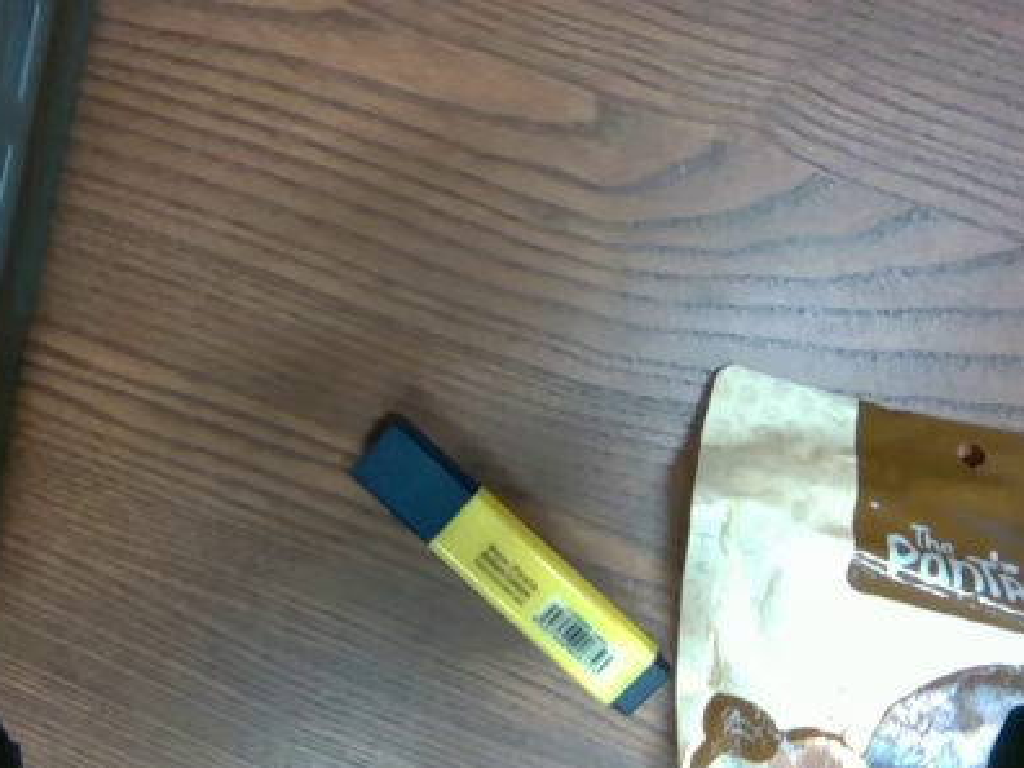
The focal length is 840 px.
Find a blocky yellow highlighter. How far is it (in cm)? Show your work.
Position in the image: (422, 487)
Edge pixels: (372, 441), (650, 693)
Size in the image = √((650 − 372)² + (693 − 441)²) = 375 px
Physical size ≈ 11.4 cm
Depth = focal length × physical size ÷ size in the image = 840 × 11.4 ÷ 375 = 25.5 cm
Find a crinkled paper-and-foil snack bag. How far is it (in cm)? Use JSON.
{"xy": [952, 572], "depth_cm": 22.4}
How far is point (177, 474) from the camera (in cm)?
27.5
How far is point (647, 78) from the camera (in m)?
0.25
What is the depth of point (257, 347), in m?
0.27
